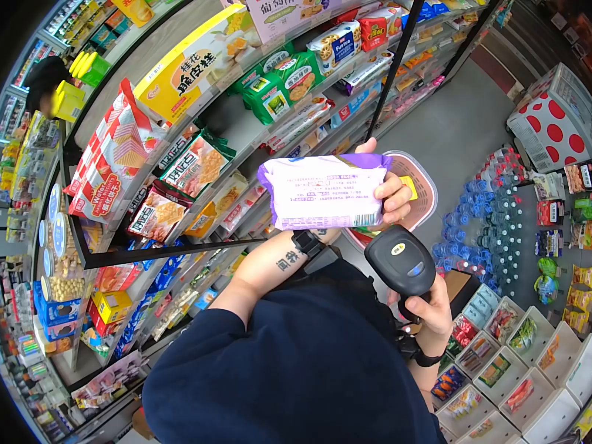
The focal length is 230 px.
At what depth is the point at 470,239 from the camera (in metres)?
1.401

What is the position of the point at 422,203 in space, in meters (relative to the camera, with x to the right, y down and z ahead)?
(0.543, -0.086, 0.869)

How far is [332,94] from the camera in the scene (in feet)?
2.165

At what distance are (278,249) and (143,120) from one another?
338 millimetres

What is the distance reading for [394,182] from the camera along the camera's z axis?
28.7 cm

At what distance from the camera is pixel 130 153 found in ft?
1.025

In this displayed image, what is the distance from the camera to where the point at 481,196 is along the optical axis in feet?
3.816

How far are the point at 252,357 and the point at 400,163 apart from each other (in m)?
0.928

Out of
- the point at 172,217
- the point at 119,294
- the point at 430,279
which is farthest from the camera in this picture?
the point at 119,294

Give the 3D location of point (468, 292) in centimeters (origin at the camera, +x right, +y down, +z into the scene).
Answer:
(98.7, 40.3, 99.0)

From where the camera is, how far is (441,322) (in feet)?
0.838

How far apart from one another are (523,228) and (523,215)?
97 mm

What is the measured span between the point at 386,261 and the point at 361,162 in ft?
0.436

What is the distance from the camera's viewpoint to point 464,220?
48.00 inches

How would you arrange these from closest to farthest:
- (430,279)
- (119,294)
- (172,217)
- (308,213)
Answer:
(430,279) < (308,213) < (172,217) < (119,294)

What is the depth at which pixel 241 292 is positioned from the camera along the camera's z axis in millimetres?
372

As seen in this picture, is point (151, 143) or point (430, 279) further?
point (151, 143)

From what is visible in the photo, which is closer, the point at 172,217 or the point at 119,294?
the point at 172,217

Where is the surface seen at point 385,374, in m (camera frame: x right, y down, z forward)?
(0.105, 0.186, 0.215)

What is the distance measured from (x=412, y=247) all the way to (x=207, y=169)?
0.430 m

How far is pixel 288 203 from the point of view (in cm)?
30.9

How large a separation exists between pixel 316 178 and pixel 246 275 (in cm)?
22.8
